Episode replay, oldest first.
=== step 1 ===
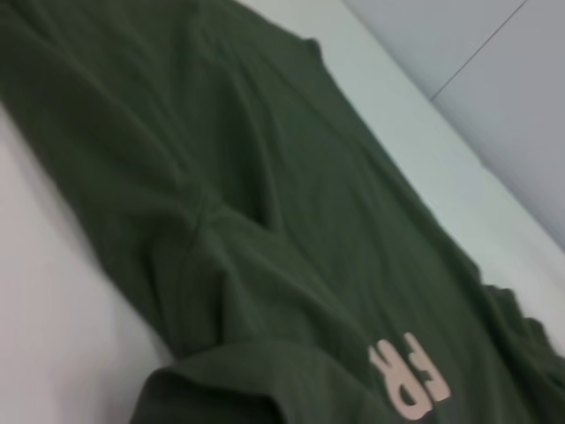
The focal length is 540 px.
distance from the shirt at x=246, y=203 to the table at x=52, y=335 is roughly 16.5 cm
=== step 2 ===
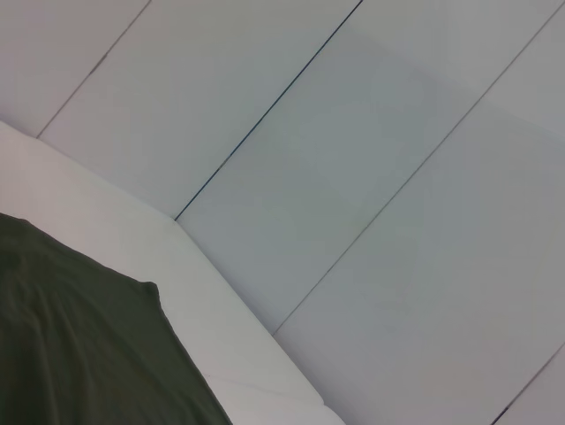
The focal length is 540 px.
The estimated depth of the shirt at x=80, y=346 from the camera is 48.0 cm.
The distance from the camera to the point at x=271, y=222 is 118.0 cm.
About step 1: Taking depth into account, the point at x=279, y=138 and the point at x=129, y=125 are 19.1 cm apart.
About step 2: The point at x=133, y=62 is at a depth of 101.5 cm.
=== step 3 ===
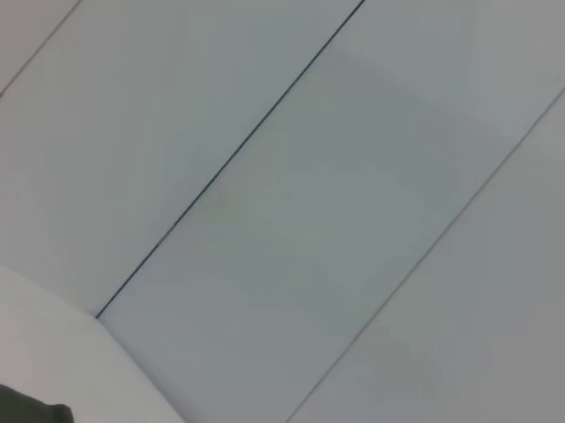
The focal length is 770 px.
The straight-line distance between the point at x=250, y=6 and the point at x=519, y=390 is 68.0 cm.
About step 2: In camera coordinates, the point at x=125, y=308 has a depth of 62.7 cm.
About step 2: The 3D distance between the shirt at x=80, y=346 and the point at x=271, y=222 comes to 72.6 cm.
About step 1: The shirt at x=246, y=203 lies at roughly 35.0 cm from the camera.
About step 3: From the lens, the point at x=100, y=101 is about 111.4 cm away.
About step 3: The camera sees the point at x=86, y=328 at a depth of 117.2 cm.
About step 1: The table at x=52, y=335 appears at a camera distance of 20.8 cm.
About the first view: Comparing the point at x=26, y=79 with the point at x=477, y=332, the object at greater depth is the point at x=477, y=332.
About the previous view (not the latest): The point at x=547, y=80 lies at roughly 101.4 cm from the camera.
